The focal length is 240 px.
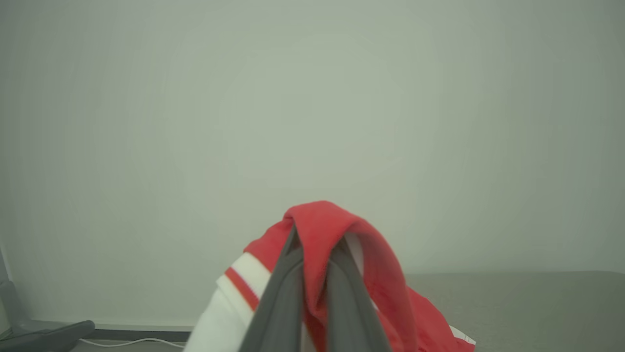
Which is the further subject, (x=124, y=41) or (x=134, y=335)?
(x=134, y=335)

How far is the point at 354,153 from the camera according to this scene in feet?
2.40

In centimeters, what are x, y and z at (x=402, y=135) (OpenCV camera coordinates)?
(27.2, -18.3, 72.5)

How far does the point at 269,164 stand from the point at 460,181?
1.973 feet

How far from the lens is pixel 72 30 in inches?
25.02

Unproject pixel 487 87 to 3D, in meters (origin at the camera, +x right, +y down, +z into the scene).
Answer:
(0.522, -0.324, 0.705)

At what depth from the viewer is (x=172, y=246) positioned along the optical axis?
761 millimetres

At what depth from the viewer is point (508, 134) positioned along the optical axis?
738 mm

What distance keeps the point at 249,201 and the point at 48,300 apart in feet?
2.52

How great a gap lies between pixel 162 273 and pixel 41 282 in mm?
411

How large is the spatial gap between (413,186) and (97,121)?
961 millimetres

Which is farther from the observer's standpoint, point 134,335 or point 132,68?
point 134,335

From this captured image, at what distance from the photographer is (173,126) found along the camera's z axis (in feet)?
2.29

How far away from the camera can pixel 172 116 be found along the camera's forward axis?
2.270ft

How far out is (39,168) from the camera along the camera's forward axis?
2.269 ft

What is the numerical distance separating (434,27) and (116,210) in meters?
1.08

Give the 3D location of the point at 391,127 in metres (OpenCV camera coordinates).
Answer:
(0.236, -0.205, 0.719)

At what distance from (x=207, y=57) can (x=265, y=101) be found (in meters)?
0.20

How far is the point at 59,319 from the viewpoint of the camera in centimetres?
78.2

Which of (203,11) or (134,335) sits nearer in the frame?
(203,11)

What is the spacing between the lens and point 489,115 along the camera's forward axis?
0.72 meters
